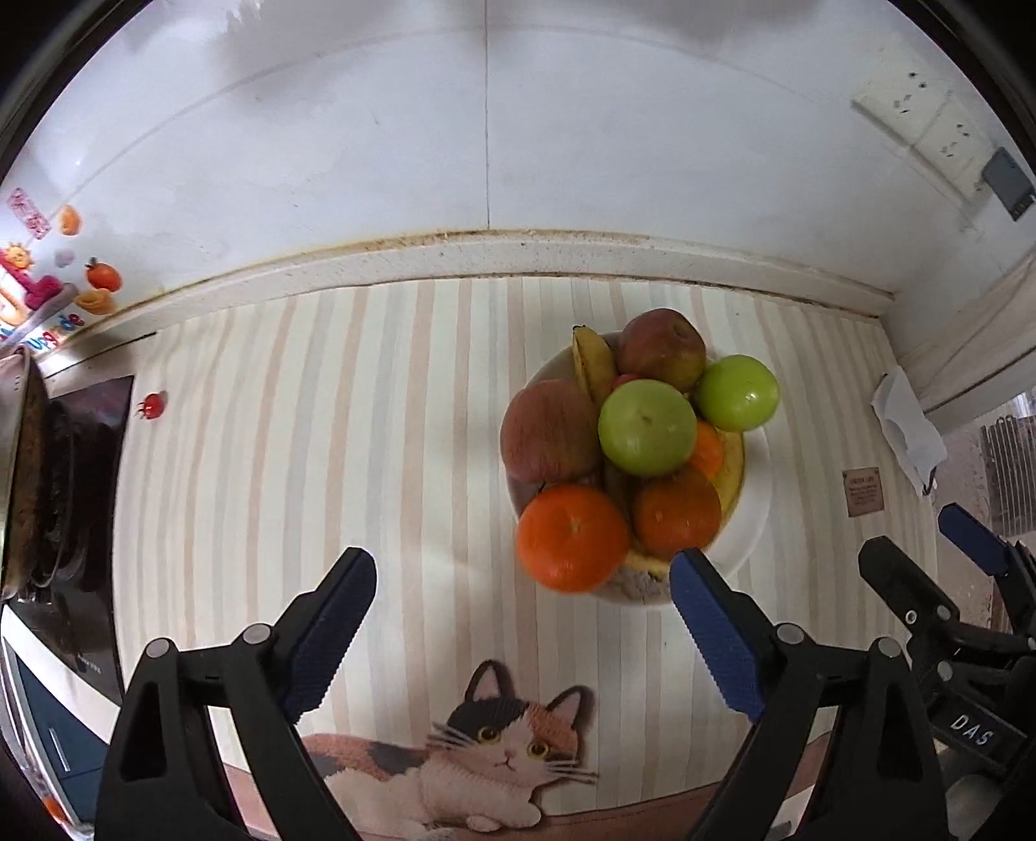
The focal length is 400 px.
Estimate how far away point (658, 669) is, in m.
0.250
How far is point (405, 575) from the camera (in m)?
0.266
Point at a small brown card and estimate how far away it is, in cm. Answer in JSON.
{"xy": [858, 497], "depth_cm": 29.6}
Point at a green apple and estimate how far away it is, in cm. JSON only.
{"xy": [645, 424], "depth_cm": 18.9}
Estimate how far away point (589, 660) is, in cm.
25.3
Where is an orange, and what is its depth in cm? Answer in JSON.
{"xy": [574, 535], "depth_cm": 20.3}
